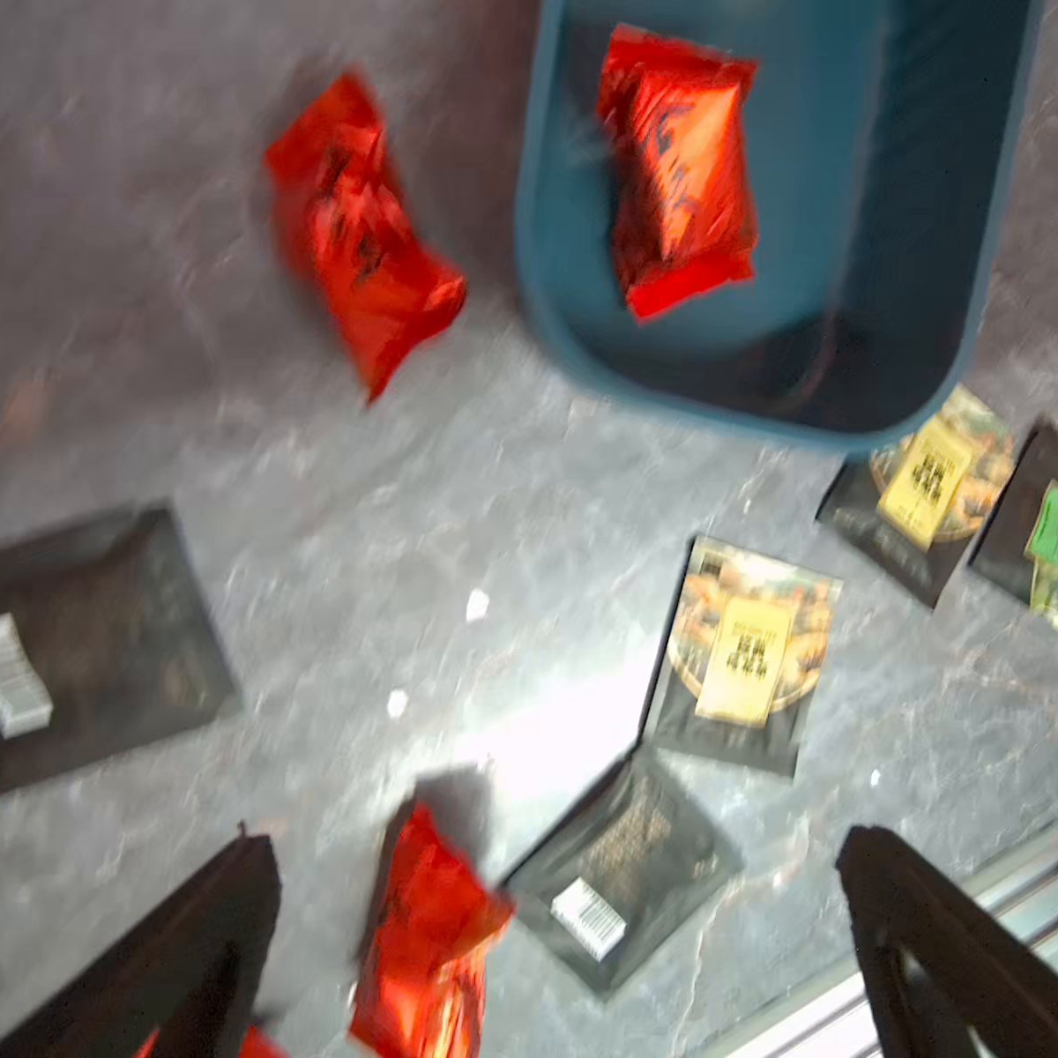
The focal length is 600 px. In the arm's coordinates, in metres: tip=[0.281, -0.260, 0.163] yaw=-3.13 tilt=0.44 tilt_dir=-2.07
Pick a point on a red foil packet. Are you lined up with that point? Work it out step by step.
Red foil packet: at (394, 295)
Spot straight below the gripper: (477, 623)
Error right in the image ~ -0.028 m
Error up in the image ~ 0.108 m
Image right, in the arm's axes = (cos(yaw), sin(yaw)) = (cos(-3.13), sin(-3.13)) = (-1.000, -0.012)
Image up, in the arm's axes = (-sin(yaw), cos(yaw)) = (0.012, -1.000)
Move = error right * image right + error up * image up = -0.028 * (-1.000, -0.012) + 0.108 * (0.012, -1.000) = (0.029, -0.108) m
Goal = tip + move = (0.281, -0.260) + (0.029, -0.108) = (0.310, -0.368) m
Distance to move = sqrt(0.029**2 + (-0.108)**2) = 0.112 m
Lined up (within 0.02 m)? 0.112 >= 0.02, so no
